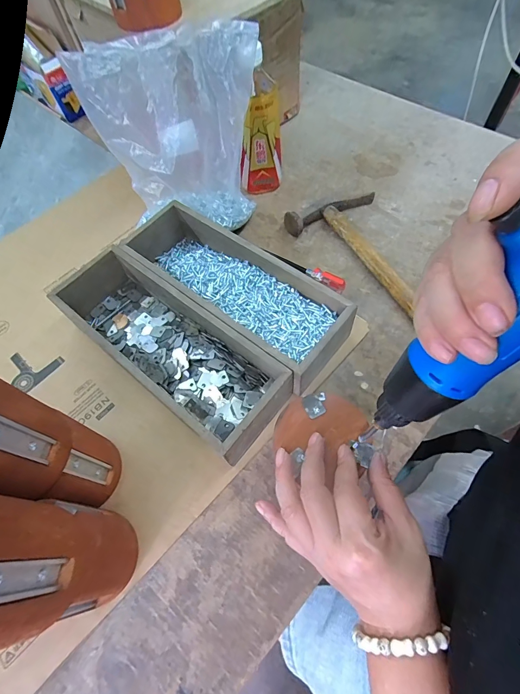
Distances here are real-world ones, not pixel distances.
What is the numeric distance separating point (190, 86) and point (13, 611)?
47.4cm

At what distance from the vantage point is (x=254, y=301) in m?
0.411

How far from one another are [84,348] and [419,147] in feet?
1.987

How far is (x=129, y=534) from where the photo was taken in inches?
12.84

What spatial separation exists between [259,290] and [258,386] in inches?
4.63

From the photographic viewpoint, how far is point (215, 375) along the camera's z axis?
382 mm

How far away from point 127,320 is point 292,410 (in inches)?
10.24

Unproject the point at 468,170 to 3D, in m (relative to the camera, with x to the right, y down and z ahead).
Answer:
(0.327, -0.276, 0.554)

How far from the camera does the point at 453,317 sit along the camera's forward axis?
144 mm

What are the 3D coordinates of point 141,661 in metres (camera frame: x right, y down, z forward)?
(-0.101, 0.269, 0.303)

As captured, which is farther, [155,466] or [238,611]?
[155,466]

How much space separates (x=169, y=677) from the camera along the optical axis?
29.5cm

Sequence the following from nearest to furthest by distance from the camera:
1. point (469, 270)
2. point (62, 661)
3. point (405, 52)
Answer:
point (469, 270) → point (62, 661) → point (405, 52)

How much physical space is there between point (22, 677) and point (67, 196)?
611 millimetres

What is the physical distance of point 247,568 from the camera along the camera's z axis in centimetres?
32.8

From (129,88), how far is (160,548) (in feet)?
1.553

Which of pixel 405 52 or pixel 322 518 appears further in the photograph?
pixel 405 52

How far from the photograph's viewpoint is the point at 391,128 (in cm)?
60.8

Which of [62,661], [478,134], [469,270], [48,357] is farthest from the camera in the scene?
[478,134]

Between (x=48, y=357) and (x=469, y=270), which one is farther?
(x=48, y=357)

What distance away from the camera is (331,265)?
19.26 inches

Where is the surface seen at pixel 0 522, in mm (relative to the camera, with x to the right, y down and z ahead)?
(-130, 88, 178)

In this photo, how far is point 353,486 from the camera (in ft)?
0.781
